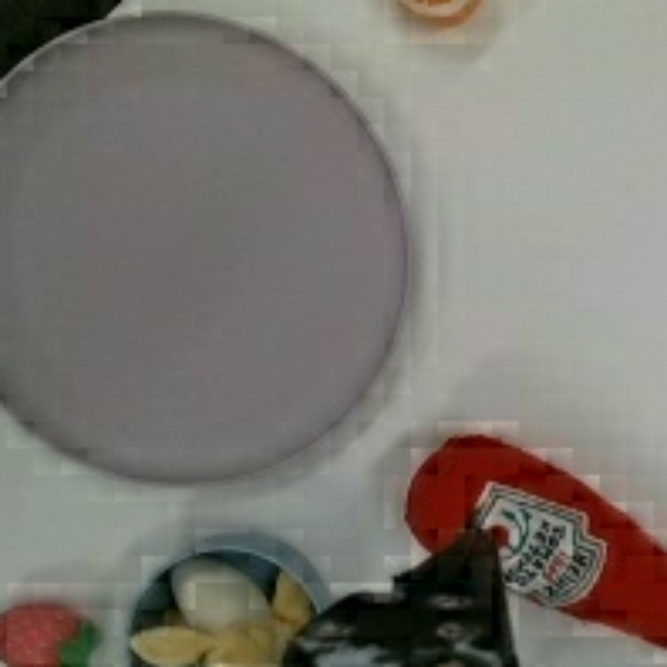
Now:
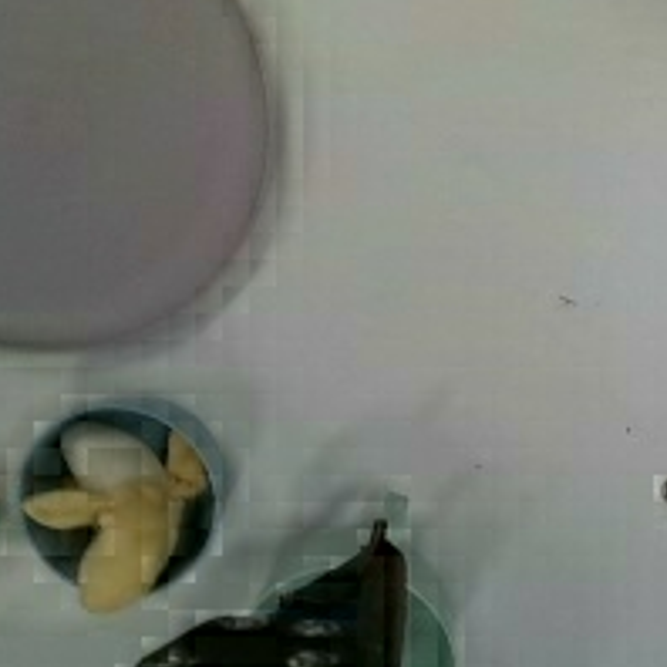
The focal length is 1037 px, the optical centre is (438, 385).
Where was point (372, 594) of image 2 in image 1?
on the gripper
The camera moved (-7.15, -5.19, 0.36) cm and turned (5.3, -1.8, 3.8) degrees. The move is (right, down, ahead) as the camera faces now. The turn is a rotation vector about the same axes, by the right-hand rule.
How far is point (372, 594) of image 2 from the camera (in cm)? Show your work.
In image 1: it moves with the camera, so can't triangulate
Estimated depth ~ 13.4 cm
